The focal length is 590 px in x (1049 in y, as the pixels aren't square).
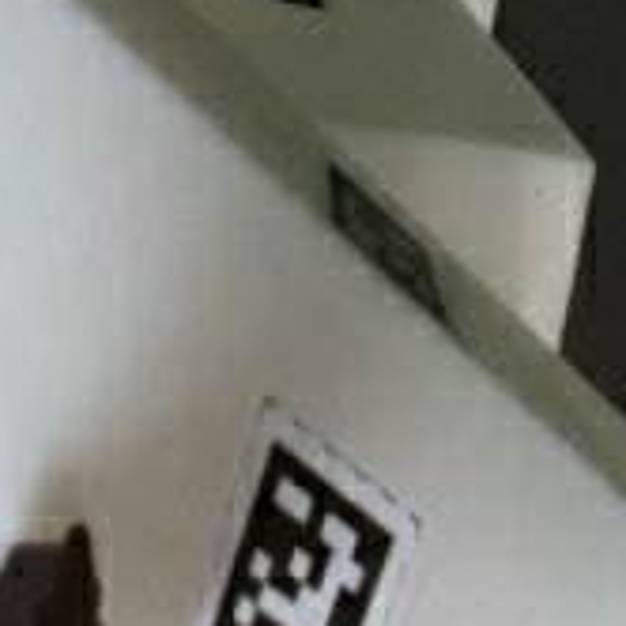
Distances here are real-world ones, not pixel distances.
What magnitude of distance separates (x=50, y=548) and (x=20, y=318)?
0.054 ft

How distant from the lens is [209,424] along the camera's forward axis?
0.081 metres

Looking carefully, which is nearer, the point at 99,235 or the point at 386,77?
the point at 99,235

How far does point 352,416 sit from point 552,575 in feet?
0.111

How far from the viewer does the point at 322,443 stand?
8.2cm

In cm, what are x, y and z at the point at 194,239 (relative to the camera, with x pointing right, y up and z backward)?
(-1.5, 0.5, -7.6)

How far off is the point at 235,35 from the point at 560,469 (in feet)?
0.272

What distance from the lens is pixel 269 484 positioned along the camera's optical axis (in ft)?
0.273

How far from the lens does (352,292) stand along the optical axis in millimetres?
78

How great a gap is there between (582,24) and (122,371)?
0.239 metres

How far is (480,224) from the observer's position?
4.70 inches

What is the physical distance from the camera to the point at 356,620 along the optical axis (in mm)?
88

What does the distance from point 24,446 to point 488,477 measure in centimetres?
6.3

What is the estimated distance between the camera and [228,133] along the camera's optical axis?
7.5cm

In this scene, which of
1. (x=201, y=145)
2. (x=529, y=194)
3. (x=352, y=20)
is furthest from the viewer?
(x=352, y=20)

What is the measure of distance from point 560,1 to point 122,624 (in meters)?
0.233

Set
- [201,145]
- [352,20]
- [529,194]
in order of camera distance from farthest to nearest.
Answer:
1. [352,20]
2. [529,194]
3. [201,145]

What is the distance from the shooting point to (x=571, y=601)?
88 millimetres

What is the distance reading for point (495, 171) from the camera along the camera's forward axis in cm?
11.7

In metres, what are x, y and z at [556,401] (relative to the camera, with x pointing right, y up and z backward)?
(0.038, -0.008, -0.091)

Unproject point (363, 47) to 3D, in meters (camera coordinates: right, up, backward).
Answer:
(0.012, 0.036, -0.140)

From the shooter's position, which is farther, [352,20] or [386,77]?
[352,20]
